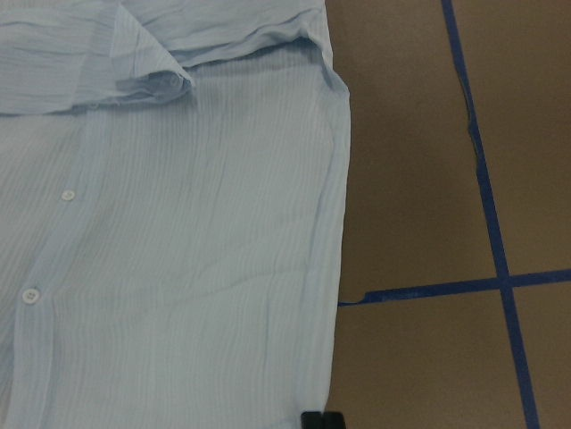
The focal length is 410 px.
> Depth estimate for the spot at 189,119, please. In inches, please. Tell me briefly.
14.1 inches from the camera.
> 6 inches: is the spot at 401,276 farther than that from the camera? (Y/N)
Y.
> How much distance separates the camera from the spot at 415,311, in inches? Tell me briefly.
Close to 13.9 inches.
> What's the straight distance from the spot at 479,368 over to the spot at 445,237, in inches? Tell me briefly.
It's about 4.3 inches.
